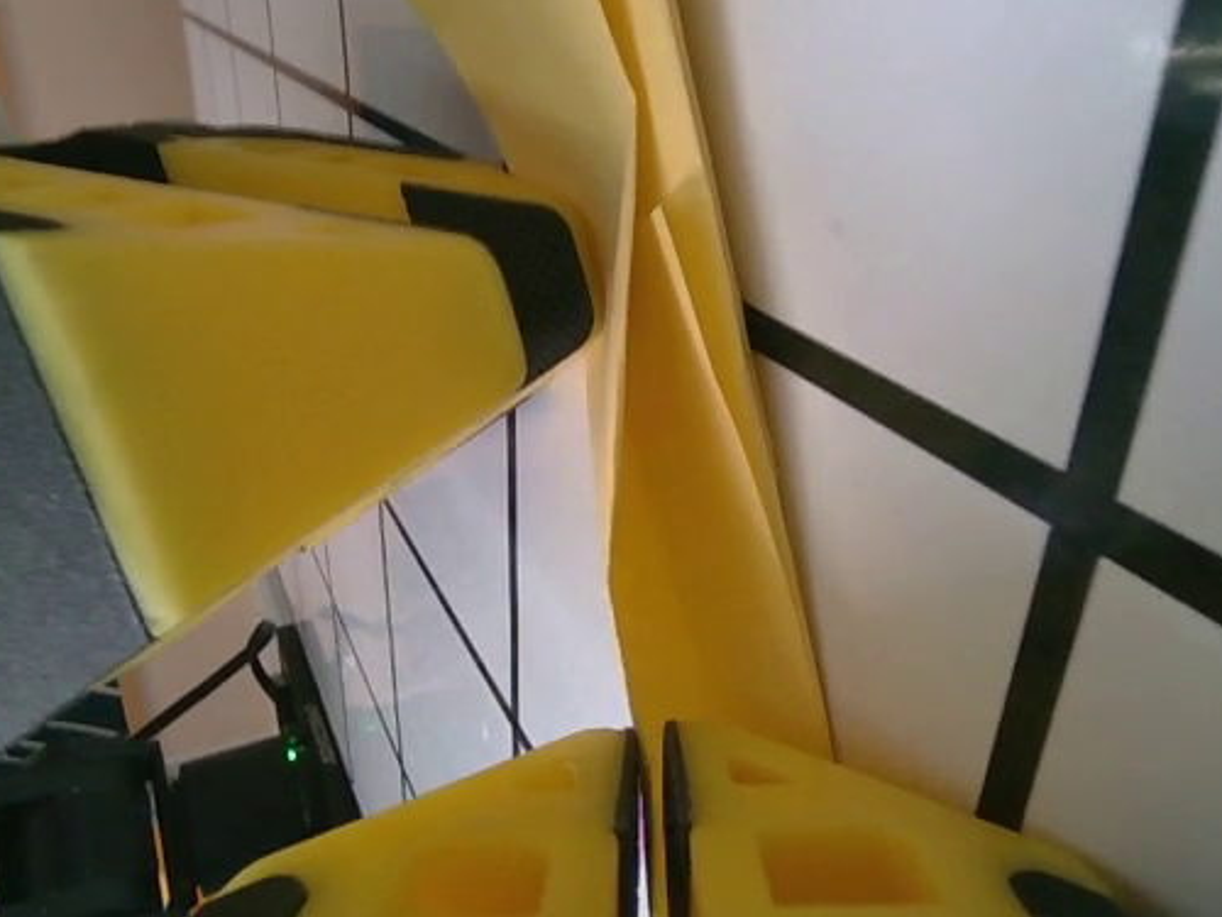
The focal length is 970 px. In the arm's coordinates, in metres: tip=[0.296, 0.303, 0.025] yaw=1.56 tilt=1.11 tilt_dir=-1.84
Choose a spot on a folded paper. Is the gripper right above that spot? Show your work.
Folded paper: pixel (695, 509)
Where the gripper would land: (774, 736)
Error right in the image ≈ -0.007 m
Error up in the image ≈ 0.024 m
Image right, in the arm's axes = (cos(yaw), sin(yaw)) = (cos(1.56), sin(1.56)) = (0.011, 1.000)
Image up, in the arm's axes = (-sin(yaw), cos(yaw)) = (-1.000, 0.011)
Move = error right × image right + error up × image up = -0.007 × (0.011, 1.000) + 0.024 × (-1.000, 0.011) = (-0.024, -0.007) m
New position = tip + move = (0.296, 0.303) + (-0.024, -0.007) = (0.272, 0.296) m
Distance to move = √((-0.024)² + (-0.007)²) = 0.025 m
Lined up (within 0.02 m)? 0.025 ≥ 0.02, so no
